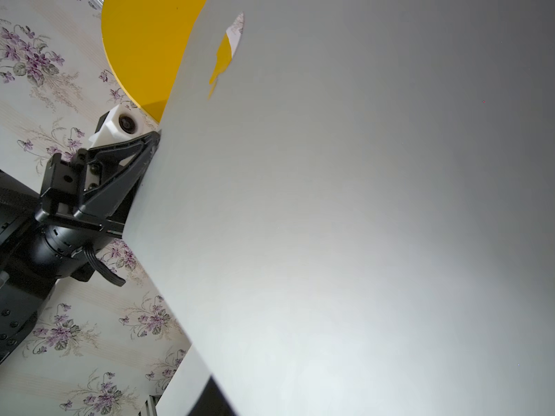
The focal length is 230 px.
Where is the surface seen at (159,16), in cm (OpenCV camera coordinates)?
(-15.6, -23.5, 29.6)

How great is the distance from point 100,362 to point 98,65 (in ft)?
2.347

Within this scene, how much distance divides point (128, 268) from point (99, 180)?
516mm

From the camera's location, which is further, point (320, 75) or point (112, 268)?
point (112, 268)

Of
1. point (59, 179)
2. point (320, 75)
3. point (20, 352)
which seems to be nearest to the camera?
point (320, 75)

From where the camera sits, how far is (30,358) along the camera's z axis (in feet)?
1.691

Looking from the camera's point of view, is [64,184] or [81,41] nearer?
[64,184]

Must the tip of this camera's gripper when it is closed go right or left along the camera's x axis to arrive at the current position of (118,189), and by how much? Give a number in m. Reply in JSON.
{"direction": "left", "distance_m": 0.129}

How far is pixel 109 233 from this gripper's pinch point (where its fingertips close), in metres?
0.194

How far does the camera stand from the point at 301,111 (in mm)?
65

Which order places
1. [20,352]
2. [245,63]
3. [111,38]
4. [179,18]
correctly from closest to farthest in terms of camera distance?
[245,63] → [111,38] → [179,18] → [20,352]

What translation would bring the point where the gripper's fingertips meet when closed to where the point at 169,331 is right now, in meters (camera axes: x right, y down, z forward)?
(-0.328, 0.304, 0.605)

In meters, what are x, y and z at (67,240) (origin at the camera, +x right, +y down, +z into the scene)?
(-0.199, 0.029, 0.210)

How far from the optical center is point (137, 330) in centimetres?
64.8

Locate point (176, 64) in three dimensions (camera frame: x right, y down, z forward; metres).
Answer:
(-0.140, -0.184, 0.313)

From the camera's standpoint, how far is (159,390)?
2.281 ft

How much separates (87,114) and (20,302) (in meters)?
0.499

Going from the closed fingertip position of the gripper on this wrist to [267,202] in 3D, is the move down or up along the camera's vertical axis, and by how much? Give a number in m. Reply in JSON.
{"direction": "up", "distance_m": 0.052}

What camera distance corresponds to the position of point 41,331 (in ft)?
1.715

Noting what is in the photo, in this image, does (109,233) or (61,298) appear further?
(61,298)

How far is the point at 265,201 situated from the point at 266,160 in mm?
12

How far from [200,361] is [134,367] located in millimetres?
519

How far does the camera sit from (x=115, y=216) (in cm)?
20.3

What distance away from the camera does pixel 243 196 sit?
0.071 meters

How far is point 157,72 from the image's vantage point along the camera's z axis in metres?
0.300

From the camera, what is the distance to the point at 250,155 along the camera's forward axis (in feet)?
0.245

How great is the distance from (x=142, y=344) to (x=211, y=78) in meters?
0.769
